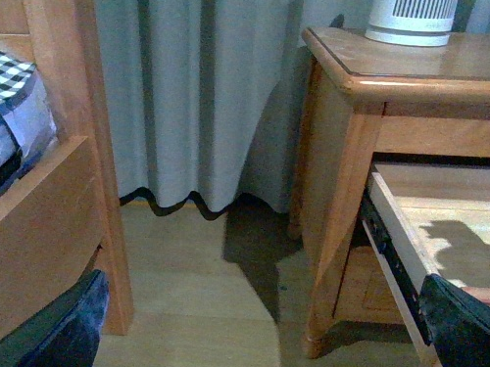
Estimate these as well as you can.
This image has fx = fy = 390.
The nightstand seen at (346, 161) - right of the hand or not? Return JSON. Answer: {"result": true}
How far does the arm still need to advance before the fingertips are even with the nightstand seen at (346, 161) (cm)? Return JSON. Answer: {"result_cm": 35.8}
